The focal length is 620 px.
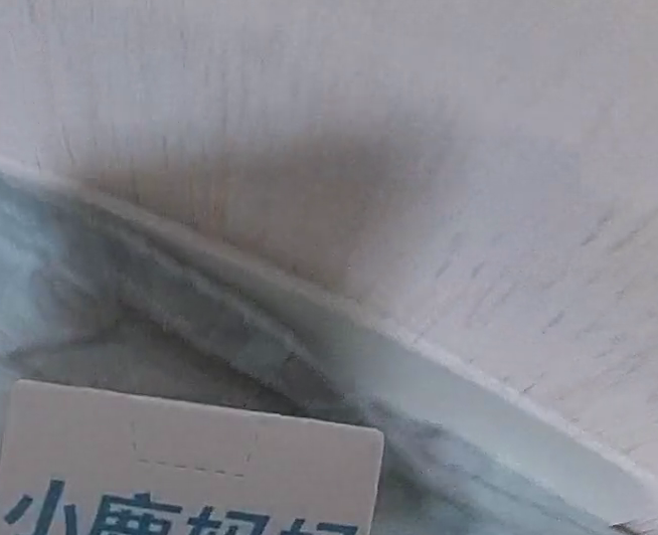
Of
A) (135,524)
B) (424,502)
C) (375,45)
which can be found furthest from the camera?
(424,502)

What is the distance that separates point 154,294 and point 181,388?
33 millimetres

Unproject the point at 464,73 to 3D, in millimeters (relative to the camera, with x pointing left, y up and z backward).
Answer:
(-28, 38, -117)

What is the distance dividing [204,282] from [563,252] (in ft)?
0.364

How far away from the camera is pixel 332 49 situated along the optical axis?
125 mm

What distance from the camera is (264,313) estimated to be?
0.642 ft

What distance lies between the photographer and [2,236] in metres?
0.201

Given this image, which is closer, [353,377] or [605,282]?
[605,282]

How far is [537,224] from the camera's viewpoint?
13.8 centimetres

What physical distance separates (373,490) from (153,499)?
3.7 cm

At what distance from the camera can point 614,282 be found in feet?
0.452

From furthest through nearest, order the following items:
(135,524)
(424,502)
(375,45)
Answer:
(424,502) → (375,45) → (135,524)

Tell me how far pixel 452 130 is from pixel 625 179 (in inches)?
1.49

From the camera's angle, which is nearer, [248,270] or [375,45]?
[375,45]

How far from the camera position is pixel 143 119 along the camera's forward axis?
6.46 inches

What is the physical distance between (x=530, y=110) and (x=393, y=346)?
9.4 cm

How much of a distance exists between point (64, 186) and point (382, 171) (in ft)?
0.374

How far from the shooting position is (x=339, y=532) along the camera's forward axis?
9.5cm

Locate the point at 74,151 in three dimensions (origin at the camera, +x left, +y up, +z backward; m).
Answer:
(0.079, 0.040, -0.185)

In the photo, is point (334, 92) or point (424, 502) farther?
point (424, 502)

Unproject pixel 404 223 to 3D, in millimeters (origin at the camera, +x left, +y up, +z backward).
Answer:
(-19, 11, -156)

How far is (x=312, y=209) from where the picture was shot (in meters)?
0.166

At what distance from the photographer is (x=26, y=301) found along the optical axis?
0.626 ft
